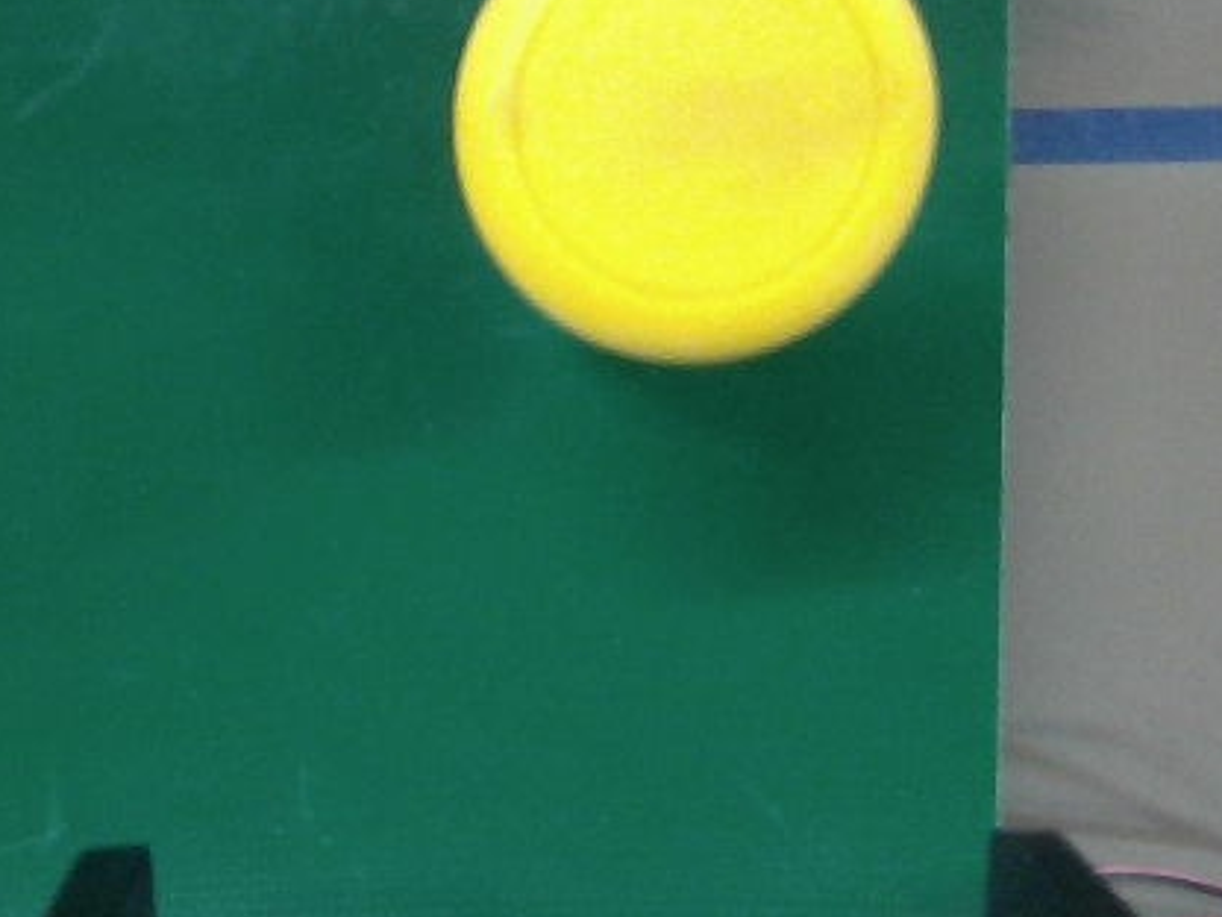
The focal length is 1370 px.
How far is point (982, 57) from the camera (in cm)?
17.7
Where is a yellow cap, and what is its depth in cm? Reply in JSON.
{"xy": [697, 110], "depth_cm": 14.0}
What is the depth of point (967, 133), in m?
0.178
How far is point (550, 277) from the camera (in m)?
0.143
